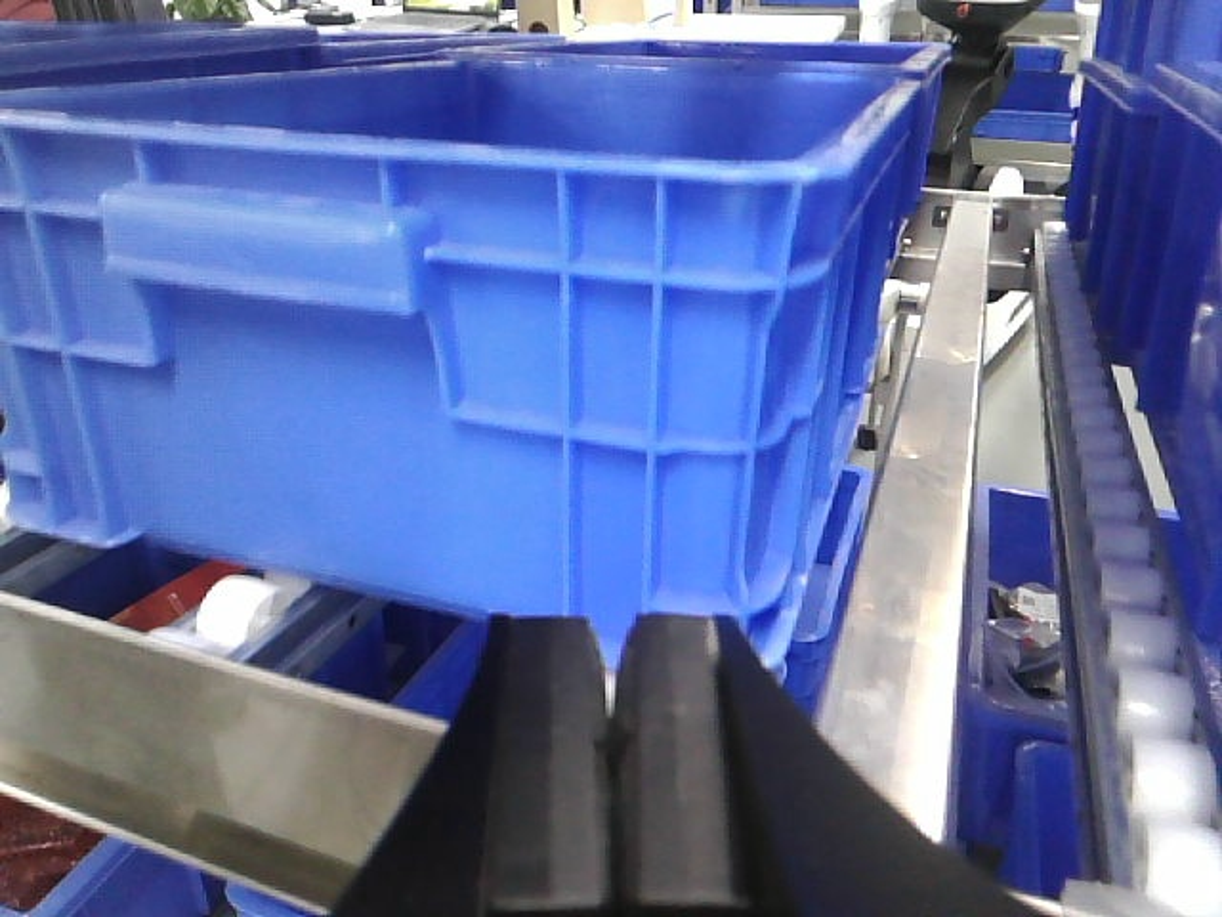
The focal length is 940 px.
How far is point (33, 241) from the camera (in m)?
0.311
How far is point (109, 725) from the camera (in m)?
0.312
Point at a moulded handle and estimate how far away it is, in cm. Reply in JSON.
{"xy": [277, 247], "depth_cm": 26.7}
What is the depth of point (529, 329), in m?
0.273
